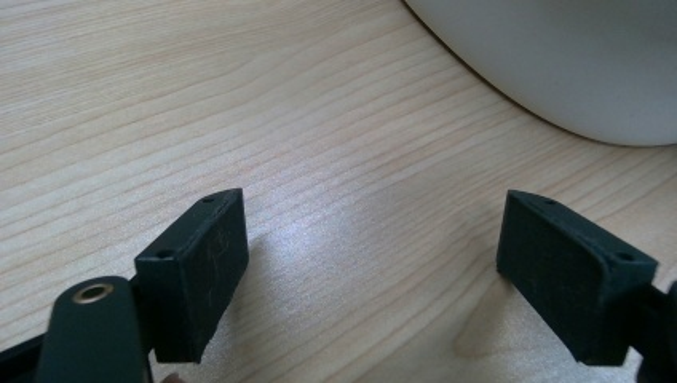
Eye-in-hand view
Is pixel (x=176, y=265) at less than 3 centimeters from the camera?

nope

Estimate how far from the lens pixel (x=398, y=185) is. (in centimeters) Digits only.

11.6

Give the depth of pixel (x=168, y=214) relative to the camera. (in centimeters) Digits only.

11.0

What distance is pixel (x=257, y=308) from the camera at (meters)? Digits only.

0.097

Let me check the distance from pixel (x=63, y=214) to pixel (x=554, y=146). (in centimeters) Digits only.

16.9

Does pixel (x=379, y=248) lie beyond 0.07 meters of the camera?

yep

